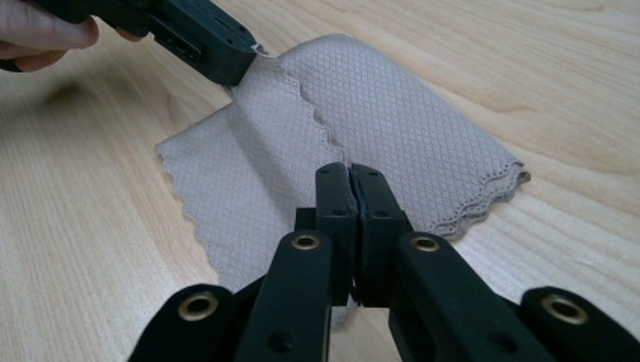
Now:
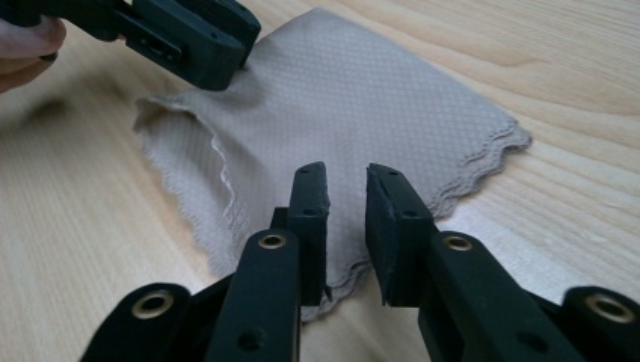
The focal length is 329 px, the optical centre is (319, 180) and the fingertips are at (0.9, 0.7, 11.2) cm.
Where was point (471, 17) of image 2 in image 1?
[469, 58]
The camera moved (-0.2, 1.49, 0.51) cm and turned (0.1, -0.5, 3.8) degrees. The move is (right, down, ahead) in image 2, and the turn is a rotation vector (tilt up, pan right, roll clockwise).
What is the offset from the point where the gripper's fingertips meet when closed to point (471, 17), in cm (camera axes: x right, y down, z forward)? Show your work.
Match in image 1: (469, 58)
Lens distortion: small
Corrected for the turn = (469, 58) rotated by (-0.1, 0.5, -3.8) degrees = (464, 48)
Shift in y = 48 - 17 = 31 px
Pixels from centre = 48 - 180 = -132 px
Depth = (focal length * move down - pixels from centre * move ahead) / shift = (329 * 1.49 - (-132) * 0.51) / 31 = (490.21 - (-67.32)) / 31 = 557.53 / 31 = 18.0 cm
Right of the camera = (x - centre x) * depth / focal length = (471 - 319) * 18.0 / 329 = 8.3 cm
Down from the camera = (y - centre y) * depth / focal length = (17 - 180) * 18.0 / 329 = -8.9 cm
Offset = (right, down, depth) - fingertips = (8.3, -8.9, 18.0) - (0.9, 0.7, 11.2) = (7.4, -9.6, 6.8) cm
Would closing now pinch that exact spot? no
